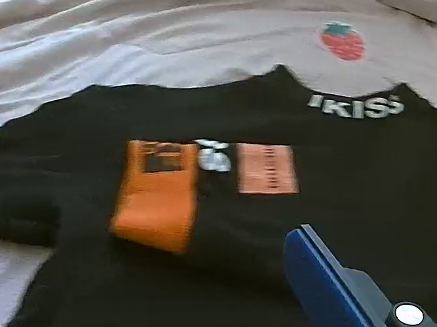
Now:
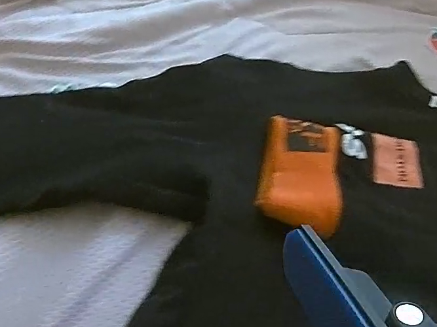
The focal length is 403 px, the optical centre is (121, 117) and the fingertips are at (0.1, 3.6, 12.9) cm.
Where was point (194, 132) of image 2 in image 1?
[57, 164]
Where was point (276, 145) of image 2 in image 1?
[132, 168]
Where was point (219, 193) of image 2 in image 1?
[73, 220]
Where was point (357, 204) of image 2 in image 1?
[214, 218]
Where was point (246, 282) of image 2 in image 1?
[98, 301]
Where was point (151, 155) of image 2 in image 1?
[16, 190]
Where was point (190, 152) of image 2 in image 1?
[51, 183]
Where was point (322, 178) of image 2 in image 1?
[178, 196]
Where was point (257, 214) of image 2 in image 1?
[110, 237]
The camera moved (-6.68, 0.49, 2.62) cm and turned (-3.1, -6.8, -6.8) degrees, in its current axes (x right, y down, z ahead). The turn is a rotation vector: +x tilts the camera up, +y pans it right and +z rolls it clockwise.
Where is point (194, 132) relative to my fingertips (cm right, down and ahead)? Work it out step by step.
Match in image 1: (57, 164)
Lens distortion: small
Corrected for the turn = (57, 164) rotated by (3.1, 6.8, 6.8) degrees = (102, 137)
Shift in x = 102 - 194 = -92 px
Pixels from centre = 102 - 121 = -19 px
Depth = (focal length × move right - pixels from centre × move ahead) / shift = (403 × (-6.68) - (-19) × 2.62) / (-92) = (-2692.04 - (-49.78)) / (-92) = -2642.26 / (-92) = 28.7 cm
Right of the camera = (x - centre x) × depth / focal length = (194 - 121) × 28.7 / 403 = 5.2 cm
Down from the camera = (y - centre y) × depth / focal length = (132 - 117) × 28.7 / 403 = 1.1 cm
From the fingertips = (right, down, depth) - fingertips = (5.2, 1.1, 28.7) - (0.1, 3.6, 12.9) = (5.1, -2.5, 15.8) cm
Is that point where the fingertips would close? no
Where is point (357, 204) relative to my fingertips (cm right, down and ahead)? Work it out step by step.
Match in image 1: (214, 218)
Lens distortion: too large to triangulate
Depth by eye ≈ 21.7 cm
Right of the camera ≈ 14.7 cm
Down from the camera ≈ 5.4 cm
From the fingertips = (right, down, depth) - fingertips = (14.7, 5.4, 21.7) - (0.1, 3.6, 12.9) = (14.6, 1.8, 8.8) cm
Is that point where the fingertips would close? no
